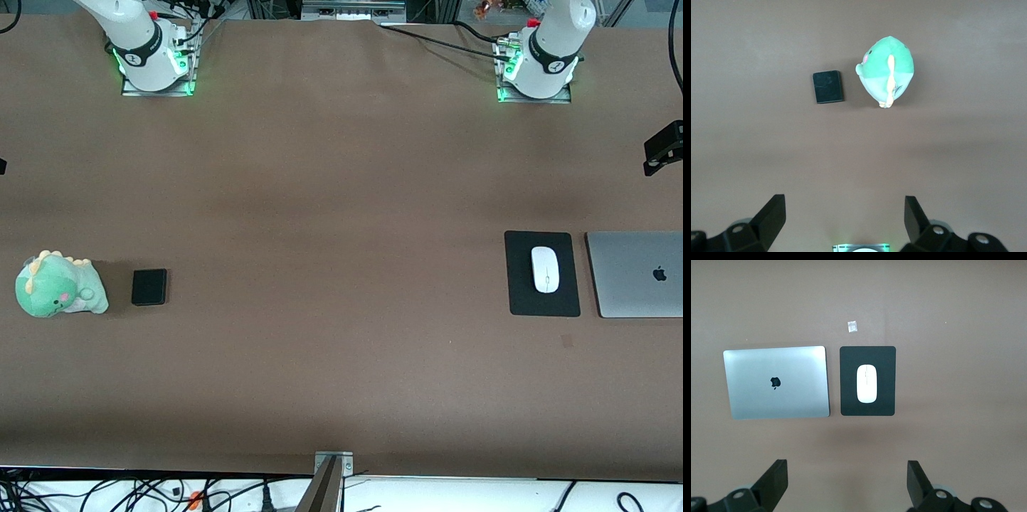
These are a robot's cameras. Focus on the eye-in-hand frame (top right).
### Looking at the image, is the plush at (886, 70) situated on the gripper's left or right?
right

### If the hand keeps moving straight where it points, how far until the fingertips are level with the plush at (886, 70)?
9 in

